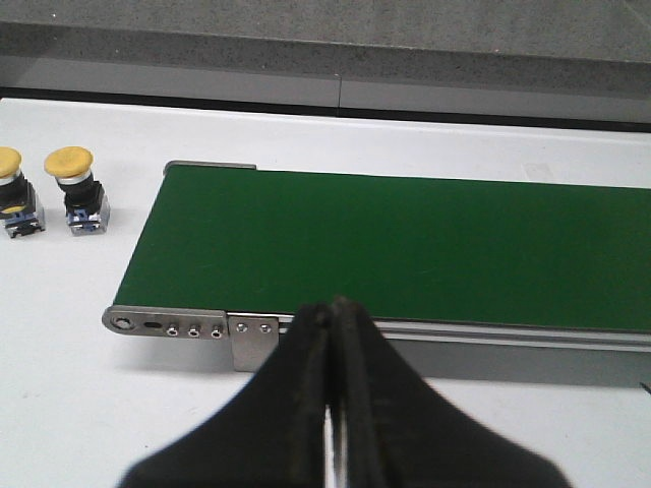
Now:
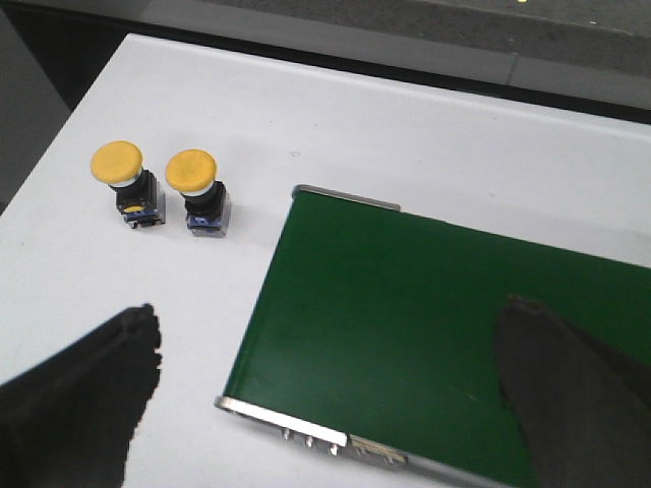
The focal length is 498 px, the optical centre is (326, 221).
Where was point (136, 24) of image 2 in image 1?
[13, 90]
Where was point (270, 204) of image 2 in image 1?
[147, 203]
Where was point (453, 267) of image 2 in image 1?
[303, 197]
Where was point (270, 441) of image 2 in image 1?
[161, 374]
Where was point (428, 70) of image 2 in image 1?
[275, 101]
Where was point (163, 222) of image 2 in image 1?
[42, 229]
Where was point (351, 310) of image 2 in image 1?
[222, 234]
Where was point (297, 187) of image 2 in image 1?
[168, 163]
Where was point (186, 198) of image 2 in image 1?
[65, 189]
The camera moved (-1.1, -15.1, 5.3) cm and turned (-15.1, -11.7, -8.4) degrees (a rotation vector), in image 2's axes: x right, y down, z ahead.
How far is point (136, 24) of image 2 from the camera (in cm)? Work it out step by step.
Match in image 1: (13, 90)
Lens distortion: small
Without the rotation = (13, 90) rotated by (15.1, 11.7, 8.4) degrees = (145, -82)
Disparity in y = -82 - 24 = -106 px
Pixels from centre = -82 - 221 = -303 px
Depth = (focal length · move down - pixels from centre · move ahead) / disparity = (498 · (-15.1) - (-303) · 5.3) / (-106) = (-7519.8 - (-1605.9)) / (-106) = -5913.9 / (-106) = 55.8 cm
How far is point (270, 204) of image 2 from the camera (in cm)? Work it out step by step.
Match in image 1: (147, 203)
Lens distortion: small
Without the rotation = (147, 203) rotated by (15.1, 11.7, 8.4) degrees = (264, 52)
Disparity in y = 52 - 204 = -152 px
Pixels from centre = 52 - 221 = -169 px
Depth = (focal length · move down - pixels from centre · move ahead) / disparity = (498 · (-15.1) - (-169) · 5.3) / (-152) = (-7519.8 - (-895.7)) / (-152) = -6624.1 / (-152) = 43.6 cm
